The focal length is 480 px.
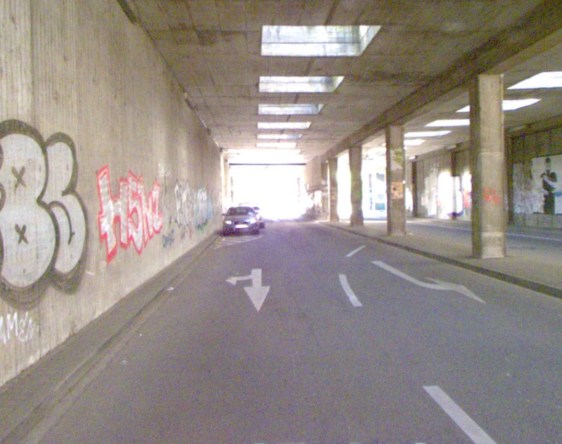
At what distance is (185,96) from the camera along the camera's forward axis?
14359mm

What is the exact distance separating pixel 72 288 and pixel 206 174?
612 inches

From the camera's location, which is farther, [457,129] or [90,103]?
[457,129]

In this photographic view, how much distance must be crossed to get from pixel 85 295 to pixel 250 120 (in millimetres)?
14157

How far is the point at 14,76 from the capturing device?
4088mm

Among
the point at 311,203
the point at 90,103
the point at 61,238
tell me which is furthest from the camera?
the point at 311,203

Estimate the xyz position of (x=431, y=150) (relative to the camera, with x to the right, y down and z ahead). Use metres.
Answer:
(10.62, -5.19, 34.66)

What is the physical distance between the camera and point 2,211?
12.9 feet

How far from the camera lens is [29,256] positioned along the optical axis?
4367mm

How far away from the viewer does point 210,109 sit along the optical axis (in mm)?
16719

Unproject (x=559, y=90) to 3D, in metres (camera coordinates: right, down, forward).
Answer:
(8.66, -4.15, 15.24)

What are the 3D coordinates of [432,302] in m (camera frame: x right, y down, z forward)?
(2.39, 1.27, 7.82)

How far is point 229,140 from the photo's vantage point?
26.1m

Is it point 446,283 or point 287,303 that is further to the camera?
point 446,283

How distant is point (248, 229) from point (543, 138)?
47.1 feet

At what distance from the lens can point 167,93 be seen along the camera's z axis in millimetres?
11647

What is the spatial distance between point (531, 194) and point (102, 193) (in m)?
22.6

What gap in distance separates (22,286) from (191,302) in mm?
4120

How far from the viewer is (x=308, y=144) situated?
2815 centimetres

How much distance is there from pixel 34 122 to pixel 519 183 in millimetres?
24858

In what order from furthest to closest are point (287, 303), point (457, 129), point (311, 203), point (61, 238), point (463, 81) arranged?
point (311, 203)
point (457, 129)
point (463, 81)
point (287, 303)
point (61, 238)

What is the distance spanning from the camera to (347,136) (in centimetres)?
2449
